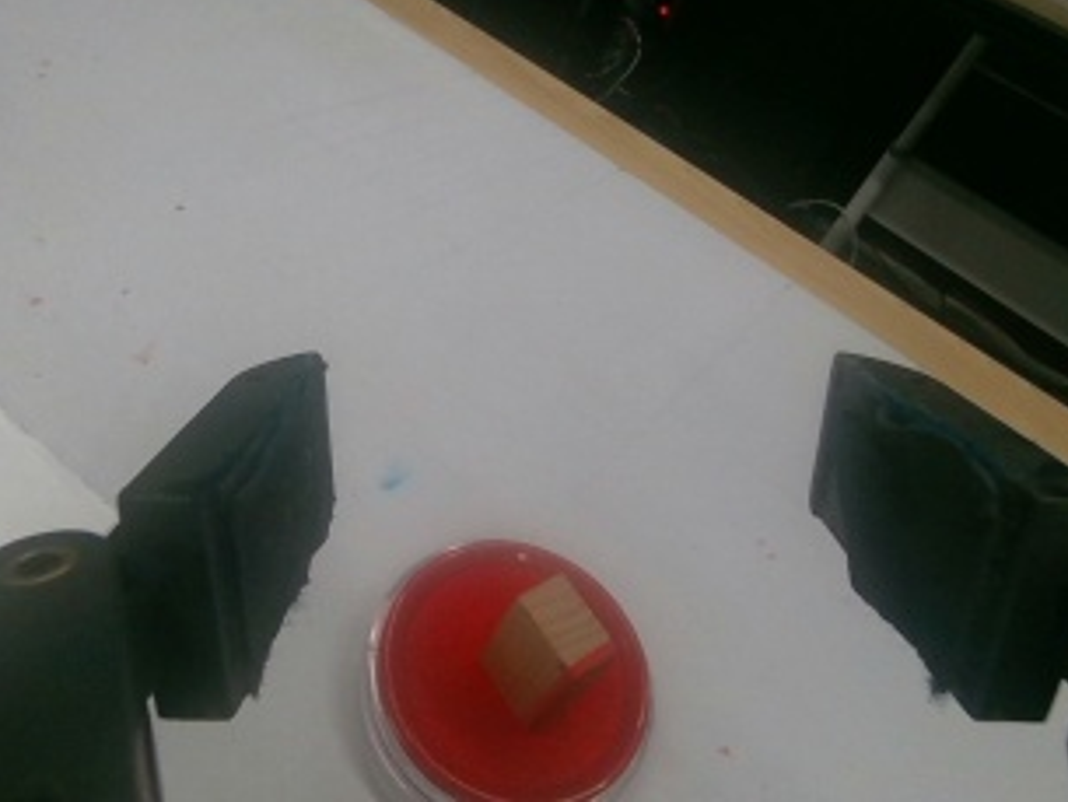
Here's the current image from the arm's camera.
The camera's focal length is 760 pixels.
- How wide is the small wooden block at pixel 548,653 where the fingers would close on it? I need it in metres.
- 0.023 metres.
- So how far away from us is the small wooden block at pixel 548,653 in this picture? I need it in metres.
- 0.176 metres.
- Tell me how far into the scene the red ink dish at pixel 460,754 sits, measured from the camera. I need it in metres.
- 0.185 metres.
